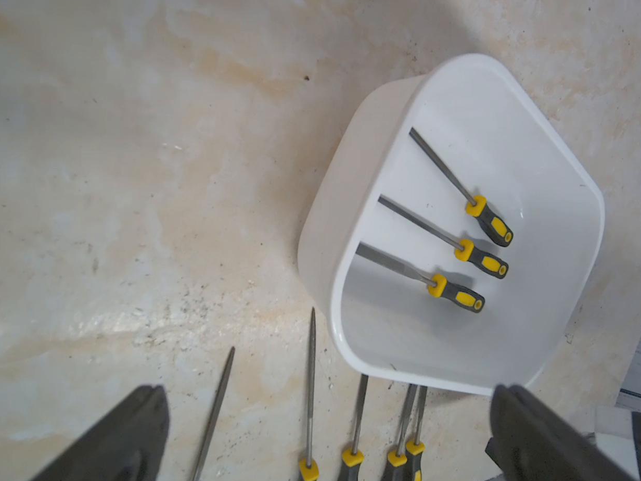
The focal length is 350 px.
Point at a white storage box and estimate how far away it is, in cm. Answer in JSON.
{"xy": [496, 349], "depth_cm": 29.6}
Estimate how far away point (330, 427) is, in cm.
26.9
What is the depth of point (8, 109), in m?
0.137
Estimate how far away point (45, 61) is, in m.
0.139
